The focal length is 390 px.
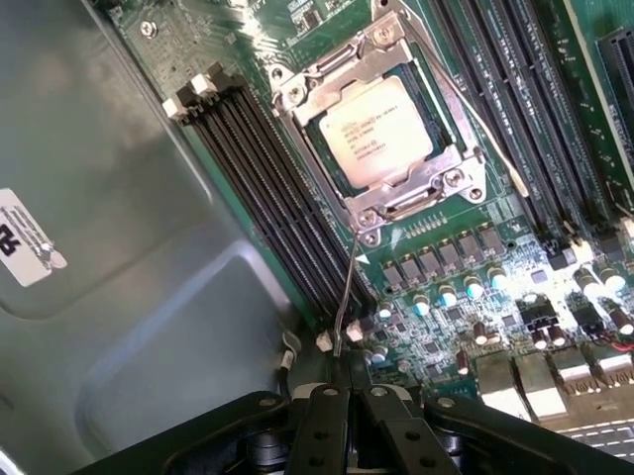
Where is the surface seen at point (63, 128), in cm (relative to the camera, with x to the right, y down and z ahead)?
(-9.9, -4.5, 15.2)

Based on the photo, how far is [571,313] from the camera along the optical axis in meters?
0.198

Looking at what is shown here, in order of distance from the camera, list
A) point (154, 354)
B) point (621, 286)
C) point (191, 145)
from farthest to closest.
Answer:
point (191, 145) → point (621, 286) → point (154, 354)

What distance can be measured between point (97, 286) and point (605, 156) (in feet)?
0.648

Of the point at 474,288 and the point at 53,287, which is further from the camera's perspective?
the point at 474,288

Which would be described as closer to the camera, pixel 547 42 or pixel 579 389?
pixel 547 42

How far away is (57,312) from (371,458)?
104mm

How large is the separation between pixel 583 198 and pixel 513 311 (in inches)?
2.65

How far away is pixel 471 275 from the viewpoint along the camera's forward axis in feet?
0.664

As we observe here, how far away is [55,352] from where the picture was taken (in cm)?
11.5

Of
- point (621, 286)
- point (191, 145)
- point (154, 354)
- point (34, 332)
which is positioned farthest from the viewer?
point (191, 145)

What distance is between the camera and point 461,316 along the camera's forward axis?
8.41 inches

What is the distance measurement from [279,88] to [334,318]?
0.424 ft

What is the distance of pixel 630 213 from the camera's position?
0.153 m

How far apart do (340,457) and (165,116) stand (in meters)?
0.191

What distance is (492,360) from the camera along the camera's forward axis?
21.6cm

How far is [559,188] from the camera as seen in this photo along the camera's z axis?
171 millimetres

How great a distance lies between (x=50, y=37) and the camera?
163 mm

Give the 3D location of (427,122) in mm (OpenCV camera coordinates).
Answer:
(50, -54, 175)

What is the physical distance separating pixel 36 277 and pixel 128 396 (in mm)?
48

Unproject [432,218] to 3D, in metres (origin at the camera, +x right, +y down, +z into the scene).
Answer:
(0.058, -0.012, 0.195)

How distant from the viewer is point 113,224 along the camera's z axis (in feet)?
0.504

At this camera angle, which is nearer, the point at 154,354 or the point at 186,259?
the point at 154,354
